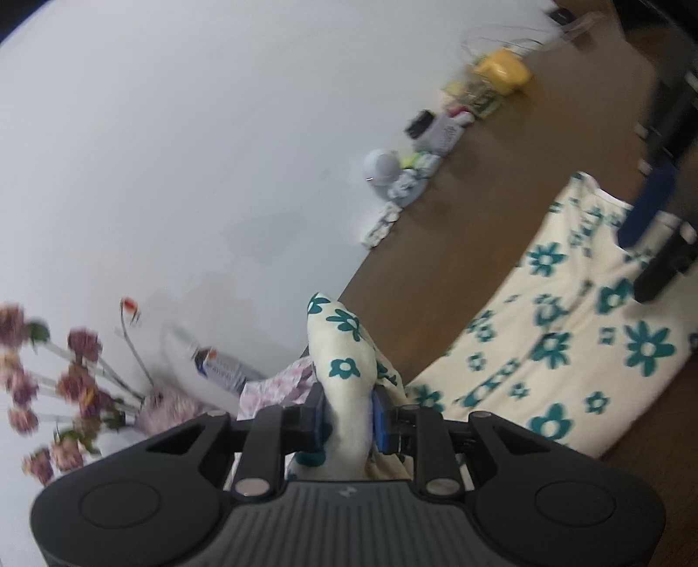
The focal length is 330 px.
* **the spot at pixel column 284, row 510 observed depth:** 2.1 inches
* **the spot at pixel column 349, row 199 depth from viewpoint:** 25.8 inches
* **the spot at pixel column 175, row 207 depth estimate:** 22.5 inches
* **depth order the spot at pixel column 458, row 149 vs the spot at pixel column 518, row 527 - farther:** The spot at pixel column 458, row 149
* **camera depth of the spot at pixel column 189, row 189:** 22.5 inches
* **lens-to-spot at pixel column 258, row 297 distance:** 25.3 inches
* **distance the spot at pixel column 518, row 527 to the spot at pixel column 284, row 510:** 1.8 inches
